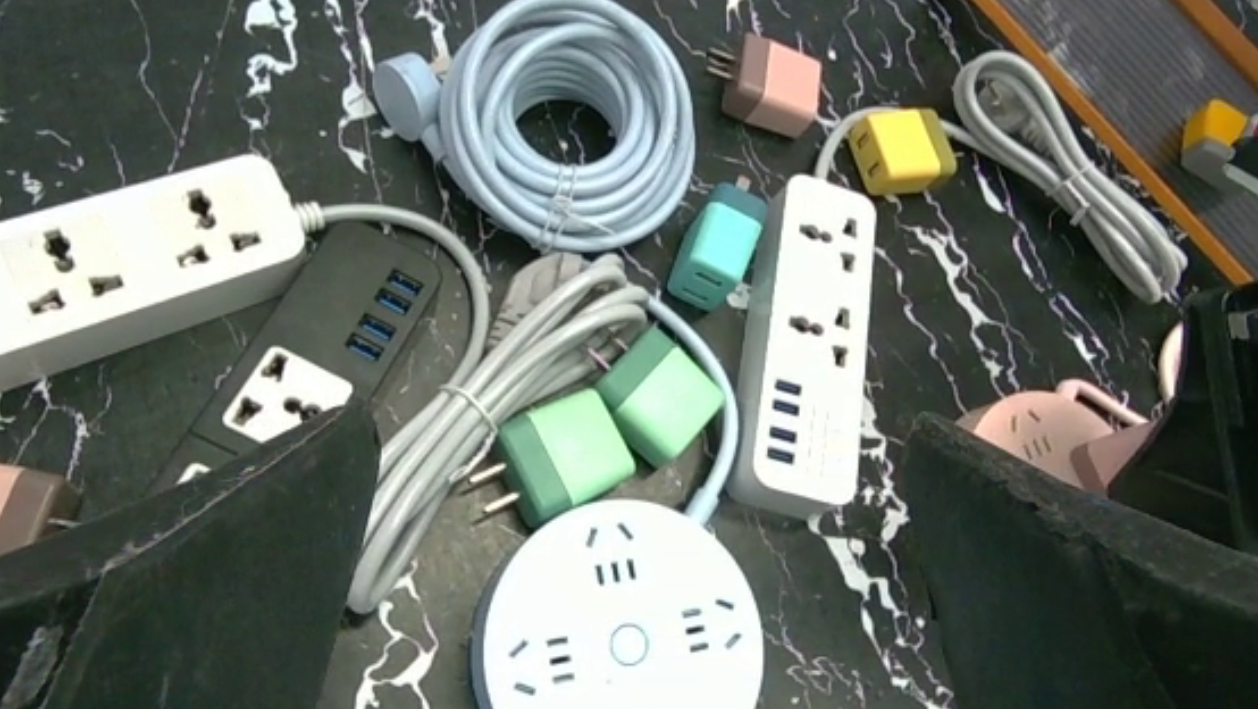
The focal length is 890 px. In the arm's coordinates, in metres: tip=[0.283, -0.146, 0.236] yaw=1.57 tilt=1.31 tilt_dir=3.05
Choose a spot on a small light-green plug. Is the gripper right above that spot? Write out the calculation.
Small light-green plug: at (564, 453)
Spot straight below the gripper: (454, 593)
Error right in the picture: about 0.034 m
Error up in the picture: about 0.052 m
Picture right, in the arm's axes = (cos(yaw), sin(yaw)) = (cos(1.57), sin(1.57)) = (0.001, 1.000)
Picture up, in the arm's axes = (-sin(yaw), cos(yaw)) = (-1.000, 0.001)
Move = error right * picture right + error up * picture up = 0.034 * (0.001, 1.000) + 0.052 * (-1.000, 0.001) = (-0.052, 0.034) m
Goal = tip + move = (0.283, -0.146) + (-0.052, 0.034) = (0.231, -0.112) m
Length of the move = sqrt((-0.052)^2 + 0.034^2) = 0.062 m
Lined up (within 0.02 m)? 0.062 >= 0.02, so no
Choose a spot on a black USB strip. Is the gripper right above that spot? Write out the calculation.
Black USB strip: at (353, 310)
Spot straight below the gripper: (454, 593)
Error right in the picture: about -0.052 m
Error up in the picture: about 0.098 m
Picture right, in the arm's axes = (cos(yaw), sin(yaw)) = (cos(1.57), sin(1.57)) = (0.001, 1.000)
Picture up, in the arm's axes = (-sin(yaw), cos(yaw)) = (-1.000, 0.001)
Move = error right * picture right + error up * picture up = -0.052 * (0.001, 1.000) + 0.098 * (-1.000, 0.001) = (-0.098, -0.052) m
Goal = tip + move = (0.283, -0.146) + (-0.098, -0.052) = (0.185, -0.198) m
Length of the move = sqrt((-0.098)^2 + (-0.052)^2) = 0.111 m
Lined up (within 0.02 m)? 0.111 >= 0.02, so no
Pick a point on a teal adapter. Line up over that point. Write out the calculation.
Teal adapter: at (720, 242)
Spot straight below the gripper: (454, 593)
Error right in the picture: about 0.096 m
Error up in the picture: about 0.149 m
Picture right, in the arm's axes = (cos(yaw), sin(yaw)) = (cos(1.57), sin(1.57)) = (0.001, 1.000)
Picture up, in the arm's axes = (-sin(yaw), cos(yaw)) = (-1.000, 0.001)
Move = error right * picture right + error up * picture up = 0.096 * (0.001, 1.000) + 0.149 * (-1.000, 0.001) = (-0.149, 0.096) m
Goal = tip + move = (0.283, -0.146) + (-0.149, 0.096) = (0.134, -0.050) m
Length of the move = sqrt((-0.149)^2 + 0.096^2) = 0.177 m
Lined up before moving (within 0.02 m)? 0.177 >= 0.02, so no
